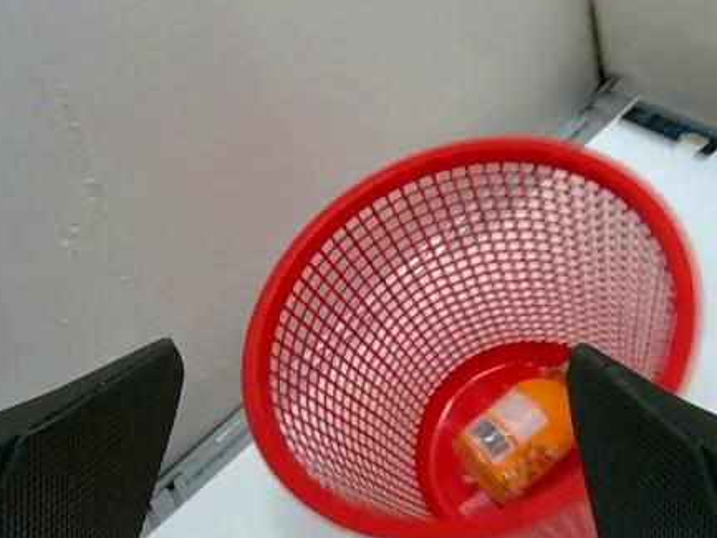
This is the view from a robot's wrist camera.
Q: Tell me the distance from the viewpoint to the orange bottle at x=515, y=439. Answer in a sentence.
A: The orange bottle at x=515, y=439 appears at a camera distance of 452 mm.
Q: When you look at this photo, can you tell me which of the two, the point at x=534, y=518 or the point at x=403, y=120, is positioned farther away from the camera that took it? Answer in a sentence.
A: Measured from the camera, the farther of the point at x=534, y=518 and the point at x=403, y=120 is the point at x=403, y=120.
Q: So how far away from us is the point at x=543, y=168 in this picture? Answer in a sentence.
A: From the viewpoint of this photo, the point at x=543, y=168 is 406 mm away.
